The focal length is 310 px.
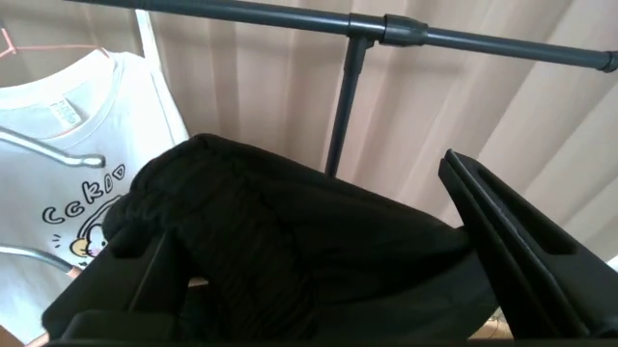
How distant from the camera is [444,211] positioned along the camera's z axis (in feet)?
3.068

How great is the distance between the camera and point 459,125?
73.8 centimetres

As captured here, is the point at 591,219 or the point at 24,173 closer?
the point at 24,173

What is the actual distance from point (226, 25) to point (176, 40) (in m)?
0.114

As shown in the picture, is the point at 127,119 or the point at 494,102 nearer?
the point at 127,119

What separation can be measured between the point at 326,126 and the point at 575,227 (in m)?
0.876

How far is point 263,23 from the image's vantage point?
35.8cm

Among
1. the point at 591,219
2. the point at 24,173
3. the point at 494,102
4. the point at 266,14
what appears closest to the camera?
the point at 266,14

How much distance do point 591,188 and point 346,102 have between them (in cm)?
83.9

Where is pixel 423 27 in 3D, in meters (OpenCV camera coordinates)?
(0.135, -0.165, 0.356)

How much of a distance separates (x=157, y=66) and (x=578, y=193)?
1117 mm

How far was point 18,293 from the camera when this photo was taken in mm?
487

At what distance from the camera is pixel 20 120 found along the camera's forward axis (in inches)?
16.84

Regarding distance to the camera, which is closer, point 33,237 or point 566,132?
point 33,237

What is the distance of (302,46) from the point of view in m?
0.638

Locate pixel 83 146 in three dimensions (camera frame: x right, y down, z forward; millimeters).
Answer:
(-370, -41, 518)

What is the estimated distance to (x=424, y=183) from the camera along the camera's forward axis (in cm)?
86.5

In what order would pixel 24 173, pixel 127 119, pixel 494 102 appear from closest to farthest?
pixel 24 173
pixel 127 119
pixel 494 102

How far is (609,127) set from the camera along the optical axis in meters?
0.704

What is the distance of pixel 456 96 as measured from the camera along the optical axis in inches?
27.14

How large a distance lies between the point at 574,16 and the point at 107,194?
0.923 metres

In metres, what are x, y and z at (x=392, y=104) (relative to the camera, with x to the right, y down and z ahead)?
(0.201, -0.154, 0.718)
